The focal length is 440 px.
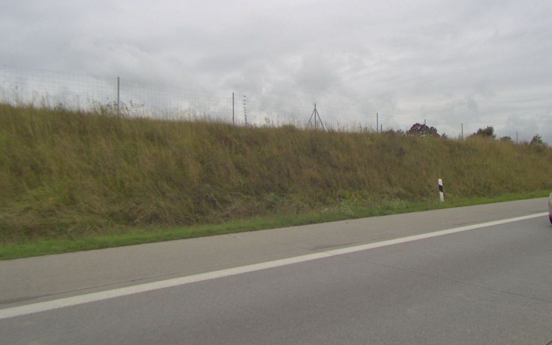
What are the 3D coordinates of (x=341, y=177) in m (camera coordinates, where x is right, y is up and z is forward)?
(2.77, -0.21, 18.33)

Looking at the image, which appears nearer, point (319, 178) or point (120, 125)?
point (120, 125)

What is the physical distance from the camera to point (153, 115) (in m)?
16.6

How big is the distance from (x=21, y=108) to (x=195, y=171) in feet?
18.3

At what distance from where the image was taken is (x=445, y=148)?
2758 cm

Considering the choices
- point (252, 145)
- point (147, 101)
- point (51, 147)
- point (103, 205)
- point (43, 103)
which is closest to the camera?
point (103, 205)

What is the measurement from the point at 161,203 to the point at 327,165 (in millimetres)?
8730

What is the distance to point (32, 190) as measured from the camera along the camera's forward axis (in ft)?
37.0

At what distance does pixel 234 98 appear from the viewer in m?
19.1

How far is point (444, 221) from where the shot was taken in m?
11.4

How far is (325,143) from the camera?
820 inches

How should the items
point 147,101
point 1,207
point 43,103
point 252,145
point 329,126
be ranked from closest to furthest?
point 1,207 → point 43,103 → point 147,101 → point 252,145 → point 329,126

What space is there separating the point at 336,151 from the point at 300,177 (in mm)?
4102

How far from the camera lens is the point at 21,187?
37.0ft

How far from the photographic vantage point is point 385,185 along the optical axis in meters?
19.8

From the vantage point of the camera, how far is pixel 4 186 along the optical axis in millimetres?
10983

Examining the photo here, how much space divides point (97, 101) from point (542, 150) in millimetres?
36524

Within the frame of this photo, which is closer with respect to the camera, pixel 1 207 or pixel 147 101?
pixel 1 207

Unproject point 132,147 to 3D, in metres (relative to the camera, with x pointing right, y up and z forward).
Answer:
(-4.68, 0.80, 14.35)

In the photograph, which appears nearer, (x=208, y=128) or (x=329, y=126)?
(x=208, y=128)

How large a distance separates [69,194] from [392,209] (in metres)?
9.30

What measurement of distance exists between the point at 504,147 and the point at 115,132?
2970 centimetres

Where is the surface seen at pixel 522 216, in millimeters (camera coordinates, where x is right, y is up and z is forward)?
(7070, -1222, 12345)
